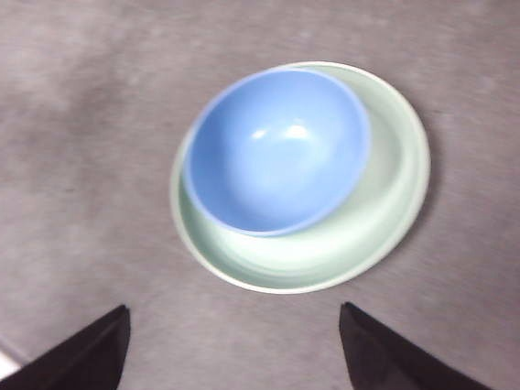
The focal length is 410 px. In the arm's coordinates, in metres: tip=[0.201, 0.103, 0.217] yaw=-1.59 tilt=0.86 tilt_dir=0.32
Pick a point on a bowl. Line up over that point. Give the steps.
Bowl: pixel (277, 151)
Going straight down, the gripper lands at: (332, 369)
Offset right in the picture ≈ -0.031 m
Offset up in the picture ≈ 0.183 m
Picture right, in the arm's axes = (cos(yaw), sin(yaw)) = (cos(-1.59), sin(-1.59)) = (-0.019, -1.000)
Picture up, in the arm's axes = (-sin(yaw), cos(yaw)) = (1.000, -0.019)
Move = offset right × picture right + offset up × picture up = -0.031 × (-0.019, -1.000) + 0.183 × (1.000, -0.019) = (0.184, 0.028) m
New position = tip + move = (0.201, 0.103) + (0.184, 0.028) = (0.385, 0.131) m
Distance to move = √(0.184² + 0.028²) = 0.186 m
Lined up before moving (within 0.02 m)? 0.186 ≥ 0.02, so no
